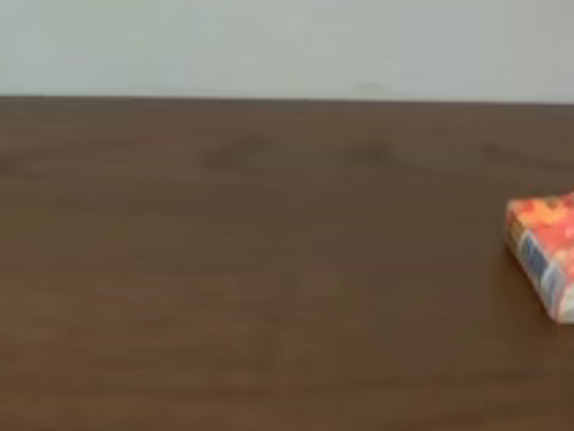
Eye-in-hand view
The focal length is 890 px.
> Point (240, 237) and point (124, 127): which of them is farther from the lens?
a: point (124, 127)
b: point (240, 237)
a
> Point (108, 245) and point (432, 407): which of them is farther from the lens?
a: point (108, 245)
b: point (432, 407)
a
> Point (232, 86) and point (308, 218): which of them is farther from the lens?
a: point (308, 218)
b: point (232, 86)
b
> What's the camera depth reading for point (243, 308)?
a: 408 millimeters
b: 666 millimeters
a
